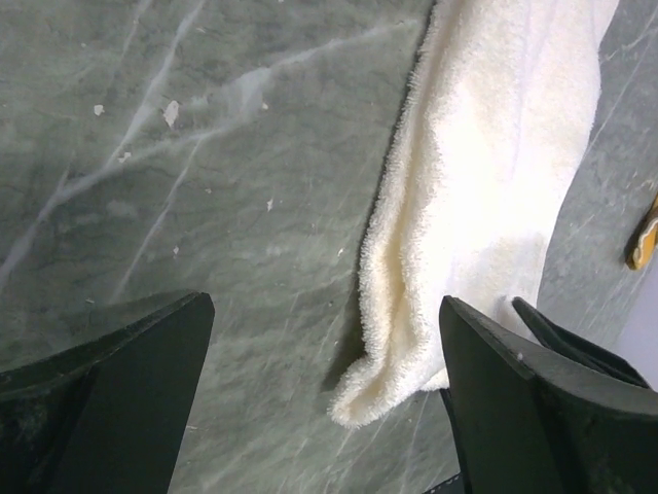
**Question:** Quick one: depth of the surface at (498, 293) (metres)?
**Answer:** 0.280 metres

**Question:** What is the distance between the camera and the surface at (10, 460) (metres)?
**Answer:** 0.062 metres

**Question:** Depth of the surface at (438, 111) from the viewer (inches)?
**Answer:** 6.9 inches

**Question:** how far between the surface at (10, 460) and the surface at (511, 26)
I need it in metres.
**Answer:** 0.201 metres

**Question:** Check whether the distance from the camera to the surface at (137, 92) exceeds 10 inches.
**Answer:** No

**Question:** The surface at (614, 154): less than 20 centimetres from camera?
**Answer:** No

